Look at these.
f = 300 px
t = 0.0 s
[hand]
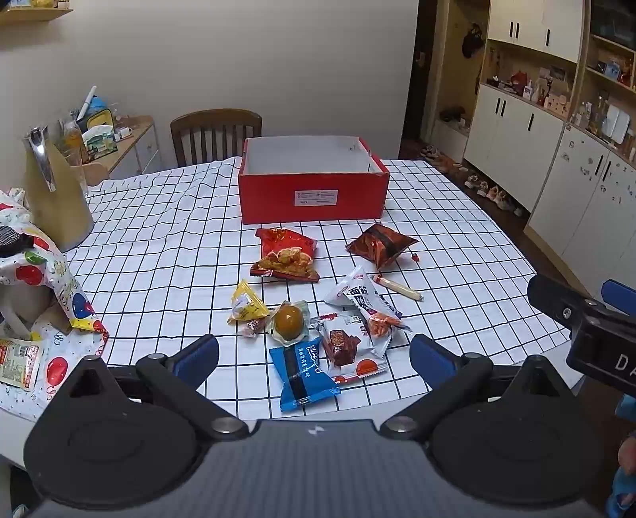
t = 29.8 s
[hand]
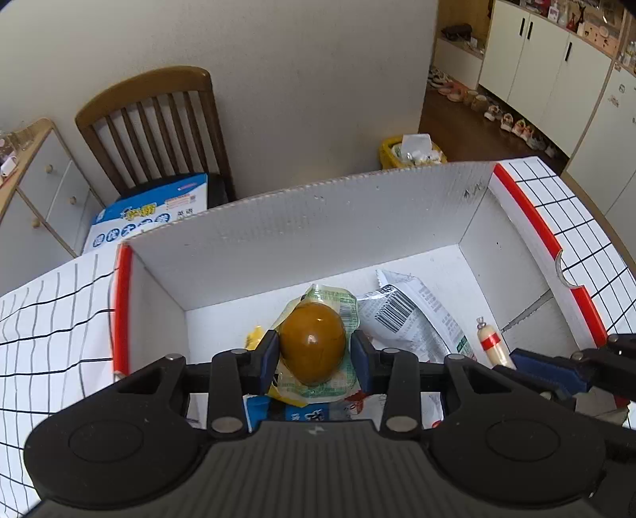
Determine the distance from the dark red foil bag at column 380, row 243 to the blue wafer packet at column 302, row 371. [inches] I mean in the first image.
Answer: 9.5 inches
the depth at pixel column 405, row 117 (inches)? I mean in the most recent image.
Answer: 41.3 inches
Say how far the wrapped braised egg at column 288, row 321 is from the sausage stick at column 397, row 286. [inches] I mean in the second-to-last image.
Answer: 7.2 inches
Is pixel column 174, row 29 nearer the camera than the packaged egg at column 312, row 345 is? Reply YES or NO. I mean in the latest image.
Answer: NO
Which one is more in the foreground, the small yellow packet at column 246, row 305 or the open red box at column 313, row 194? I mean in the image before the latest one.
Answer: The small yellow packet
